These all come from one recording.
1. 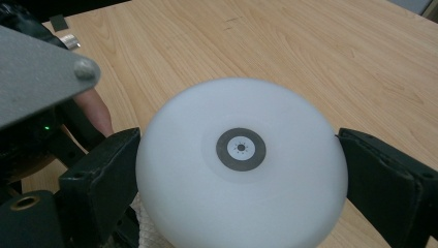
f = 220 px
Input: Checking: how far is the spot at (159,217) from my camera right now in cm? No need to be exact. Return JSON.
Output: {"answer_cm": 7}
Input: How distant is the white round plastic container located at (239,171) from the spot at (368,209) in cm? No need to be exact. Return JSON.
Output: {"answer_cm": 5}
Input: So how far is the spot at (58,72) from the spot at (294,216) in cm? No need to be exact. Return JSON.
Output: {"answer_cm": 8}
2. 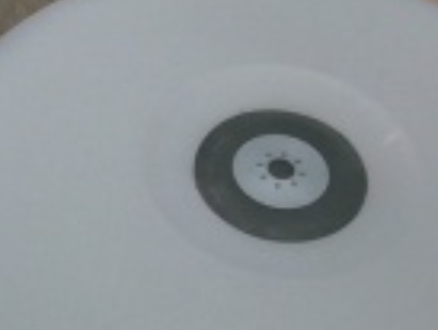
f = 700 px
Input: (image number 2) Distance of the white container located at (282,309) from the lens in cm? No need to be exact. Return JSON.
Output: {"answer_cm": 6}
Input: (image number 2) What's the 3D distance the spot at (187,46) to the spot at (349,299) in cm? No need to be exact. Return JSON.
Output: {"answer_cm": 4}
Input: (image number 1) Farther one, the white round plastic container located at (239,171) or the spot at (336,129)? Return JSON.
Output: {"answer": "spot at (336,129)"}
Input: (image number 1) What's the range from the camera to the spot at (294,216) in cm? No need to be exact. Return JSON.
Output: {"answer_cm": 7}
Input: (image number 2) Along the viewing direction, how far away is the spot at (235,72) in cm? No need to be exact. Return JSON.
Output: {"answer_cm": 8}
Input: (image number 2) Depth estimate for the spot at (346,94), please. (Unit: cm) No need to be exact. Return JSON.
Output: {"answer_cm": 8}
